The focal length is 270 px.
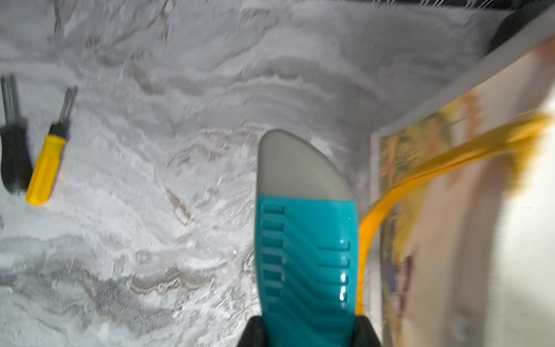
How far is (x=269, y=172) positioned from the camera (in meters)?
0.090

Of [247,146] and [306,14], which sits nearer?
[247,146]

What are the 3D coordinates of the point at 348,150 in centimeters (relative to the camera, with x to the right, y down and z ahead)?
(9.5, -2.8, 34.3)

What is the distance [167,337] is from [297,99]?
11.85 inches

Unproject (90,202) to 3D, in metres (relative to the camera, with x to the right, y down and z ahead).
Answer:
(-0.209, 0.032, 0.333)

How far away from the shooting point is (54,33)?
391mm

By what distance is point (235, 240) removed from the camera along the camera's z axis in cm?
31.7

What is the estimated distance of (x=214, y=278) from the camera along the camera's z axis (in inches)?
12.07

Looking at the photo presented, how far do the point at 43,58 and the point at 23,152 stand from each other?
0.120 m

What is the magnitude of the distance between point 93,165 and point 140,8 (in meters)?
0.211

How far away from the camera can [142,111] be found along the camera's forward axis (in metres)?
0.361

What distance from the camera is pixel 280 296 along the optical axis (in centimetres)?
8.5

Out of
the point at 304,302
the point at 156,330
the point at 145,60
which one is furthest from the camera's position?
the point at 145,60

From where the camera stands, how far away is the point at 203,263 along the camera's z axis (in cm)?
31.1

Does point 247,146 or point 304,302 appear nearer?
point 304,302

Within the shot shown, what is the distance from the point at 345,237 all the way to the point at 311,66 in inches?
13.20

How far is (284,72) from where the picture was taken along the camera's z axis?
37.4 centimetres

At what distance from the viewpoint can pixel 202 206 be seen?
1.078 ft

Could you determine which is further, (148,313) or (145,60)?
(145,60)

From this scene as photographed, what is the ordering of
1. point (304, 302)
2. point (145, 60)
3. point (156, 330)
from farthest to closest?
point (145, 60) → point (156, 330) → point (304, 302)

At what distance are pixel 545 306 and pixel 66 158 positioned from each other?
20.69 inches

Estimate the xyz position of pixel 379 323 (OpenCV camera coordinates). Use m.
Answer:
(0.112, 0.154, 0.274)

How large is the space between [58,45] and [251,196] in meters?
0.306
